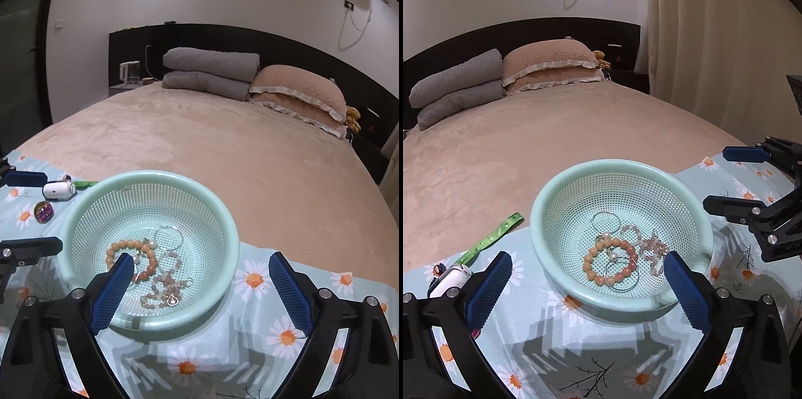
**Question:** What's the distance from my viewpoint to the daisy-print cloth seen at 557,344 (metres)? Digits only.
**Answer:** 0.160

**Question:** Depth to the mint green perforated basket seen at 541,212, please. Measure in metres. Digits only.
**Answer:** 0.197

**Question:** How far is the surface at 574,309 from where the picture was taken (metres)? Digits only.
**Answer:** 0.192

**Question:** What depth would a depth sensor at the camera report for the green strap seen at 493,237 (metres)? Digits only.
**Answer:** 0.240

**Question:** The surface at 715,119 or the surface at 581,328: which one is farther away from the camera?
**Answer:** surface at 715,119

